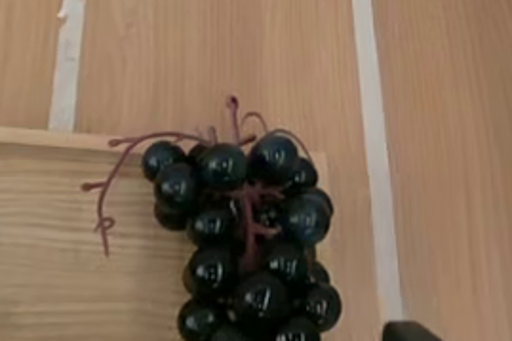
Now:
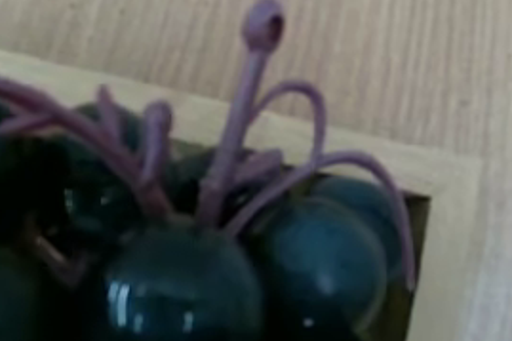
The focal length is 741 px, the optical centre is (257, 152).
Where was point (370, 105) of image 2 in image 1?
hidden
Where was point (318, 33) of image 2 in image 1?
[255, 121]
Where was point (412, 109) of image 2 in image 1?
hidden
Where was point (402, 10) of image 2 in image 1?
[284, 108]
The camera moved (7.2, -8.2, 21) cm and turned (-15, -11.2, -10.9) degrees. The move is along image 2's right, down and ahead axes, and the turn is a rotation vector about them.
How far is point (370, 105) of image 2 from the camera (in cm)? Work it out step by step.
Same point in image 1: hidden, so can't triangulate
Depth by eye ≈ 14.3 cm
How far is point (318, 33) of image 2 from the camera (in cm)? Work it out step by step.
Same point in image 1: (255, 121)
Lens distortion: small
Without the rotation = (255, 121) rotated by (15, 11.2, 10.9) degrees = (431, -68)
Shift in x = 431 - 318 = 113 px
Pixels from centre = 431 - 257 = 174 px
Depth = (focal length · move right - pixels from centre · move ahead) / shift = (741 · 7.2 - 174 · 21) / 113 = (5335.2 - 3654) / 113 = 1681.2 / 113 = 14.9 cm
